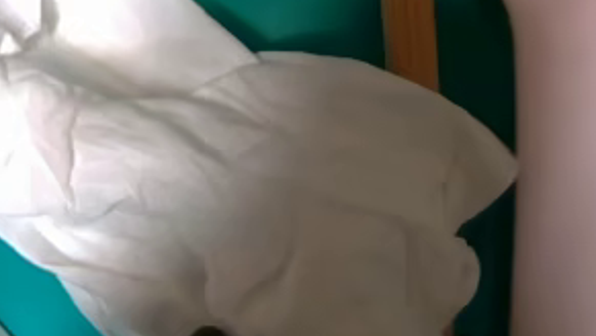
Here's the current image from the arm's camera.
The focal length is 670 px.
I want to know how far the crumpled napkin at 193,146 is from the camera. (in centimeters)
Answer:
About 8.9cm.
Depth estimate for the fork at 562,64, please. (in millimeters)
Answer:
About 85mm.
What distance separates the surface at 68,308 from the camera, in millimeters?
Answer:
About 115mm.
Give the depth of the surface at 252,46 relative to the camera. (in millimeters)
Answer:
About 98mm.
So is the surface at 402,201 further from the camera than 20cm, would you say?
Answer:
No.
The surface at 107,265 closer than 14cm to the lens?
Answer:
Yes.
